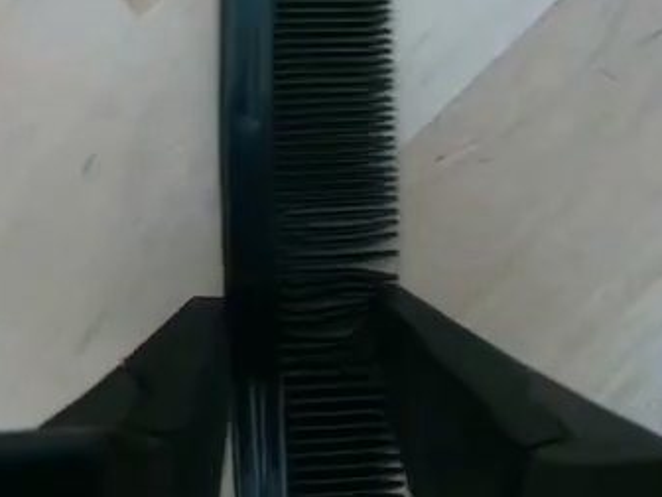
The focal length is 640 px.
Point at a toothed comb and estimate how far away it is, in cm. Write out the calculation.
Position in the image: (314, 73)
Opposite edges: (223, 195), (394, 191)
Span in the image = √((394 - 223)² + (195 - 191)²) = 171 px
Real span ≈ 2.6 cm
Depth = focal length · real span / span in the image = 640 · 2.6 / 171 = 9.7 cm
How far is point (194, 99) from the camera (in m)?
0.095
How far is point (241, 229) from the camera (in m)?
0.096
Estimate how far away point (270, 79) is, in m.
0.095
